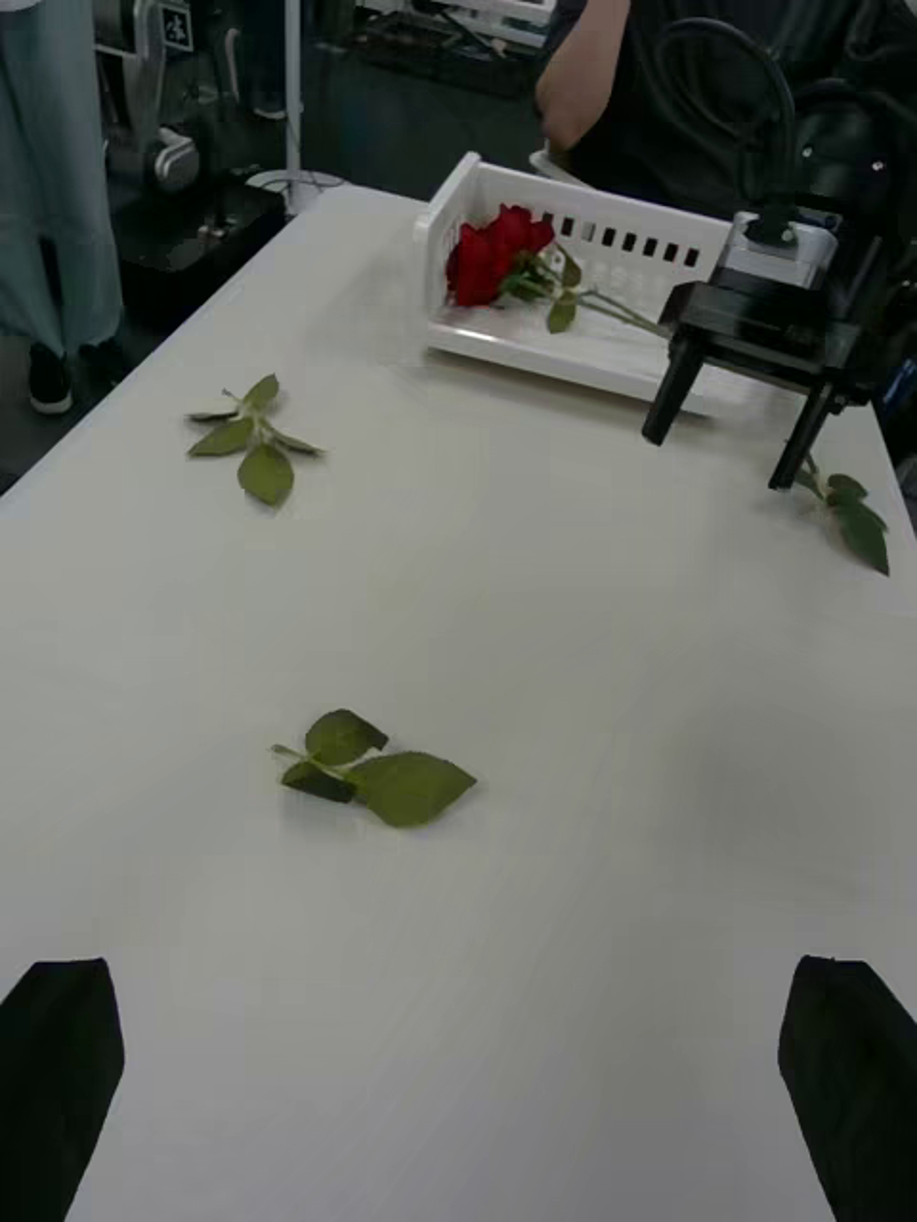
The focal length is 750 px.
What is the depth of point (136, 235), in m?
2.025
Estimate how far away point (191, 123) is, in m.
2.241
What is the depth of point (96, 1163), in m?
0.300
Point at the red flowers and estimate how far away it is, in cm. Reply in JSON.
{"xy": [493, 254], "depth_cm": 79.7}
